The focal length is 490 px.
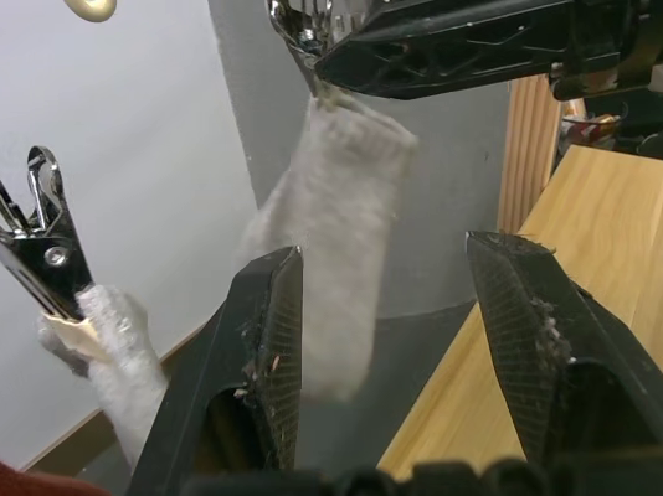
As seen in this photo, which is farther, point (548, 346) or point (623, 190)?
point (623, 190)

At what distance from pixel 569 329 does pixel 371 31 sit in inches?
3.65

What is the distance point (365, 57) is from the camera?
12.9cm

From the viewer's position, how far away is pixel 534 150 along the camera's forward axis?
43.1cm

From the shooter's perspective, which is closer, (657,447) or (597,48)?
(657,447)

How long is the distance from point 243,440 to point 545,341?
0.044 m

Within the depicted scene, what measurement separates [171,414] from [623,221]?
1.367ft

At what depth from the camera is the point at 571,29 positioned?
0.372ft

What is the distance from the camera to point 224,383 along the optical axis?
6.5 centimetres

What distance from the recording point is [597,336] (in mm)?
66

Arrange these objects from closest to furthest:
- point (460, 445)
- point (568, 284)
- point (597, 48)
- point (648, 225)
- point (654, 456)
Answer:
point (654, 456) < point (568, 284) < point (597, 48) < point (460, 445) < point (648, 225)

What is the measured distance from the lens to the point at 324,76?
0.137 meters

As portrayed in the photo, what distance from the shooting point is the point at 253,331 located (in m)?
0.072

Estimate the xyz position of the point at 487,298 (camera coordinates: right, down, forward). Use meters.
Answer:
(0.031, 0.010, 0.095)

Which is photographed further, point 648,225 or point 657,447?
point 648,225

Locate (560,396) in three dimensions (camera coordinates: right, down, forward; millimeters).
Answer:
(31, 20, 65)

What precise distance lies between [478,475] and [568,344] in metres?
0.022

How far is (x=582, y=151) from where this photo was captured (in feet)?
1.588

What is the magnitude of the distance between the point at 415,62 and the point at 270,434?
100 millimetres

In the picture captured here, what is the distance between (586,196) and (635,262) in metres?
0.092

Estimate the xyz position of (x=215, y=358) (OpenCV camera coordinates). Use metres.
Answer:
(-0.016, 0.015, 0.069)

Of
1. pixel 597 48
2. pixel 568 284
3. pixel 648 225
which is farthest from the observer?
pixel 648 225

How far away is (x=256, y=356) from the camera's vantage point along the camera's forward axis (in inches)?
2.67
